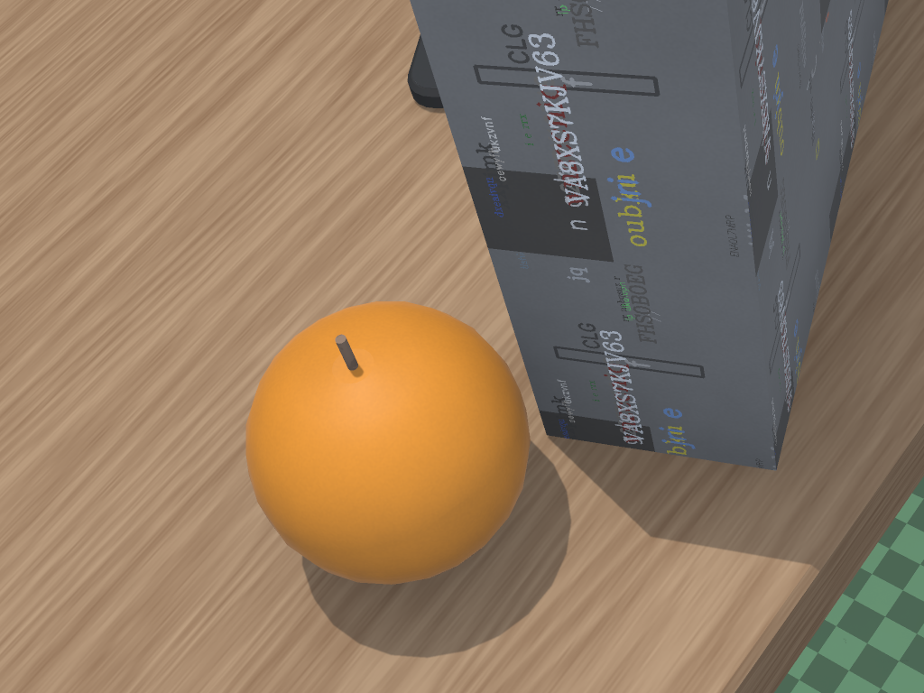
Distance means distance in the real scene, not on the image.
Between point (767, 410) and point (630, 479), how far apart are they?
4.5 centimetres

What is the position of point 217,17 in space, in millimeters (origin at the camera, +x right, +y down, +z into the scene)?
(-85, -114, 533)

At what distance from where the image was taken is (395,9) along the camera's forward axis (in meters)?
0.514

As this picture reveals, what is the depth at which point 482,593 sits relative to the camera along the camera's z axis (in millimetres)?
374

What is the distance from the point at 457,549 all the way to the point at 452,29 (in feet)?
0.406

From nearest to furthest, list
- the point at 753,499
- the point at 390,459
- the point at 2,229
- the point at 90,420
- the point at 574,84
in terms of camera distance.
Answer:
the point at 574,84 → the point at 390,459 → the point at 753,499 → the point at 90,420 → the point at 2,229

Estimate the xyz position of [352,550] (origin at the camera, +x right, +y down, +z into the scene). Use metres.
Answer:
(-0.025, 0.046, 0.345)

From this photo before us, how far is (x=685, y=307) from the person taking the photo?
0.333 metres

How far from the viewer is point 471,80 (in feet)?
0.970

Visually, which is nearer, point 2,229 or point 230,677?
point 230,677

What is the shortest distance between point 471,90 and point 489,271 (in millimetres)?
141

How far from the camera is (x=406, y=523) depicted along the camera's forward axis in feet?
1.113

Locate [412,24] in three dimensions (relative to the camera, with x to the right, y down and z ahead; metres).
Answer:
(-0.016, -0.107, 0.508)

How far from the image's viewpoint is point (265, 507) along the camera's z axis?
1.170ft

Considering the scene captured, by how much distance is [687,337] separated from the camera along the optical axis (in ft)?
1.123

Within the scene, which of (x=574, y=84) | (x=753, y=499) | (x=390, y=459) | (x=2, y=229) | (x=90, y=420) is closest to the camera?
(x=574, y=84)

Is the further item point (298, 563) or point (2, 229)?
point (2, 229)

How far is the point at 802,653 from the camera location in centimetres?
125.5

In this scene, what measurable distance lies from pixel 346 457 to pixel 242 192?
6.47 inches

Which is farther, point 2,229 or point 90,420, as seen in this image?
point 2,229

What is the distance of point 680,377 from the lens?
356mm

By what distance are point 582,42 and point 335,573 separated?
0.479 ft

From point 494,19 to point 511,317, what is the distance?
0.094 metres
